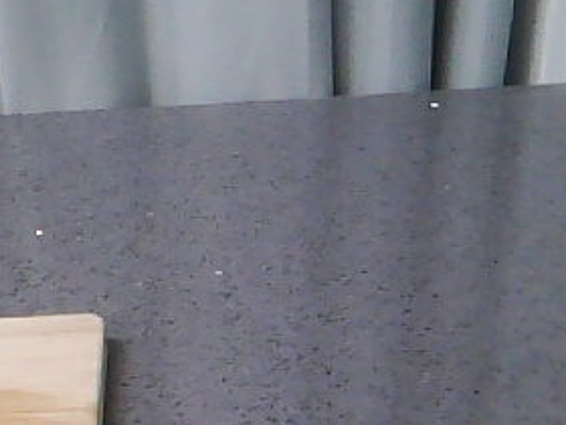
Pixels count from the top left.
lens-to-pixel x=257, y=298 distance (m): 0.512
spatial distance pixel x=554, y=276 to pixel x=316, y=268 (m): 0.120
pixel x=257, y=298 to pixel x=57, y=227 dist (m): 0.143
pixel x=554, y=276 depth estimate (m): 0.533
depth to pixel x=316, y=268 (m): 0.539
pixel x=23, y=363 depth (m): 0.429
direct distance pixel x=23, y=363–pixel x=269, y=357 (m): 0.116
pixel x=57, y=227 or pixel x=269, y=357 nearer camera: pixel x=269, y=357
